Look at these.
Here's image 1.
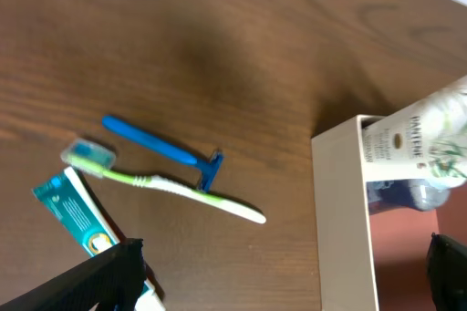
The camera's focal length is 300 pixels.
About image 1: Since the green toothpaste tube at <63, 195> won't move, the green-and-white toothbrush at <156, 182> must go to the left in the image to meet it.
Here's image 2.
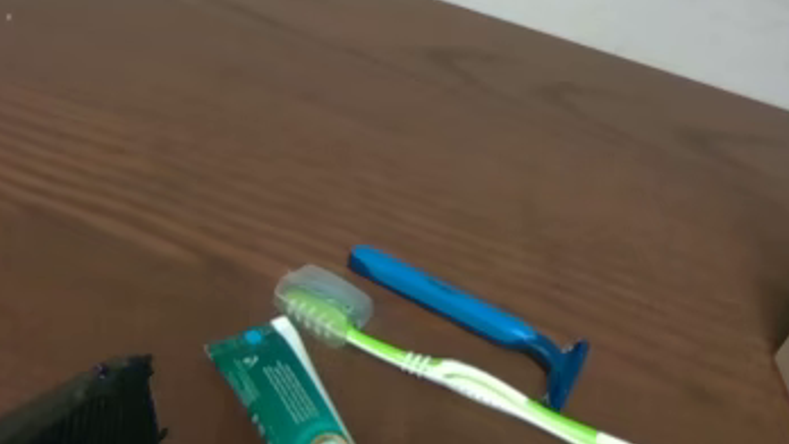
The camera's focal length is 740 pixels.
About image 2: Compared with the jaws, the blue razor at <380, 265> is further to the left in the image.
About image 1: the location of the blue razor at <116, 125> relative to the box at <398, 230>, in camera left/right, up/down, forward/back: 297 millimetres to the left, 124 millimetres up and 105 millimetres back
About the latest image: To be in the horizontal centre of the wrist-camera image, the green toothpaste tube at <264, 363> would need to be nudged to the right.
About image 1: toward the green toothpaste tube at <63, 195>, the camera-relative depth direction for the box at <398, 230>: closer
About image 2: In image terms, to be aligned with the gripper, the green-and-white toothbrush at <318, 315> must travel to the right.
